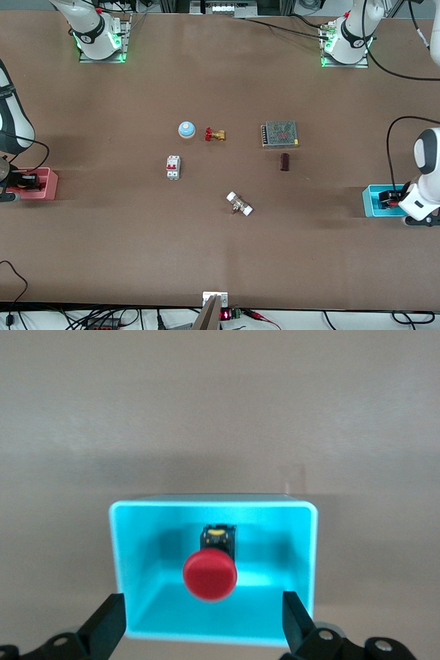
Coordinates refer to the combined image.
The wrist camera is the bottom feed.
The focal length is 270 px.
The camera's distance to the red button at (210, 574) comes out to 7 inches.
